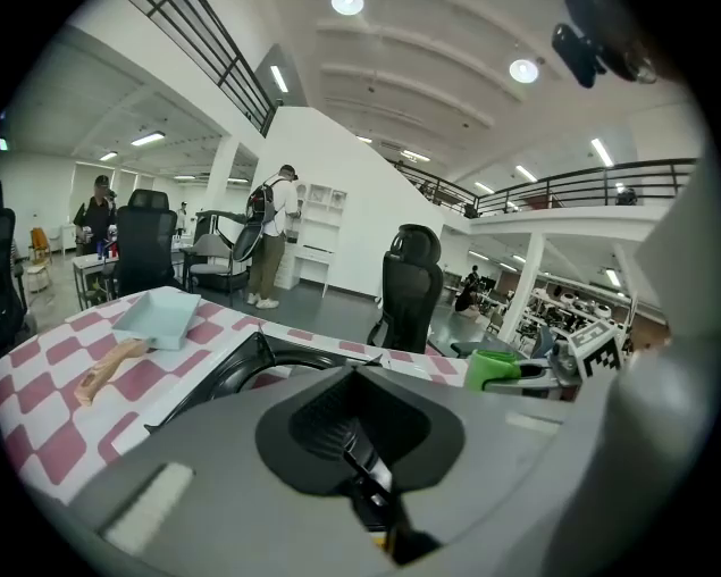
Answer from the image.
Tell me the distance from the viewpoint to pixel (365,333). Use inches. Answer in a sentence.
Pixel (365,333) is at a depth of 82.8 in.

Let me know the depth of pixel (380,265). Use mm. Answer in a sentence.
Along the camera's viewing axis, pixel (380,265) is 3278 mm out.

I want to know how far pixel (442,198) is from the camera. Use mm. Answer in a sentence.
Pixel (442,198) sits 4660 mm from the camera.

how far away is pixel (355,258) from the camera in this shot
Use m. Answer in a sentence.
Pixel (355,258) appears at a camera distance of 3.173 m.

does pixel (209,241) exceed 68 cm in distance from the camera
yes

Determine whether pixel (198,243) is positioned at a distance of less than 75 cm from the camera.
no

